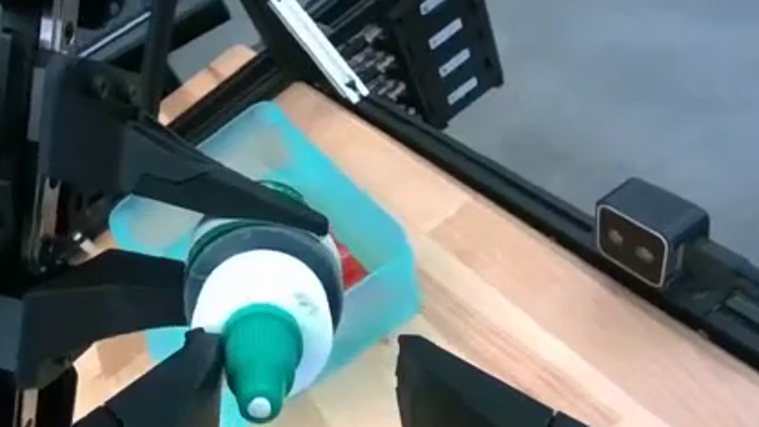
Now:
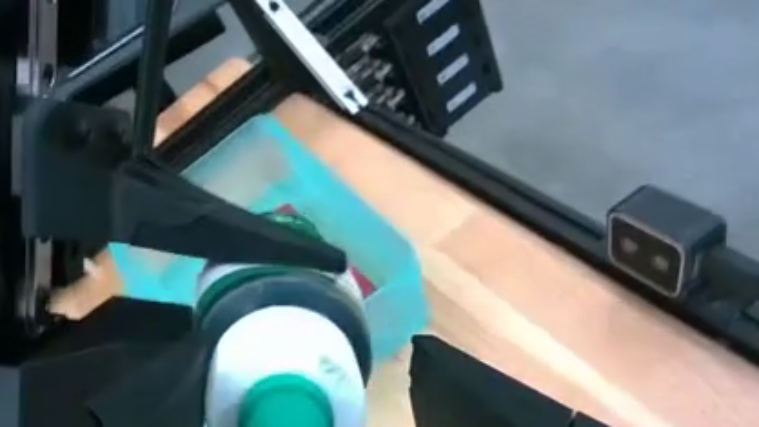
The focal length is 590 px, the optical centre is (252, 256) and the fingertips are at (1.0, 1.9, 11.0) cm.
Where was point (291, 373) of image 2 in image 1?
[267, 303]
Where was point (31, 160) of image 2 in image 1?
[50, 108]
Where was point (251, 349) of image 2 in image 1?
[234, 283]
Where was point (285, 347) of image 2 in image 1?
[265, 283]
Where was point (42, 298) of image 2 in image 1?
[46, 243]
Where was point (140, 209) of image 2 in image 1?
[145, 163]
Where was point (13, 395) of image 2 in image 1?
[16, 322]
